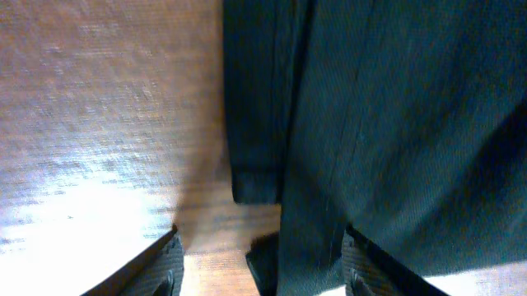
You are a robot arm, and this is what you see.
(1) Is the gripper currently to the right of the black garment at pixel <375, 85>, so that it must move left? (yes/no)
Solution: No.
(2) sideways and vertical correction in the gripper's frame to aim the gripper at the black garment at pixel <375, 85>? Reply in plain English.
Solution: Aligning the claw with the black garment at pixel <375, 85> in the tool frame takes 0.033 meters to the right and 0.055 meters up.
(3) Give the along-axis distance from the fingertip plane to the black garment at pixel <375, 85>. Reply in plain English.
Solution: Measured along the approach axis, the fingertips are short of the black garment at pixel <375, 85> by 0.006 meters.
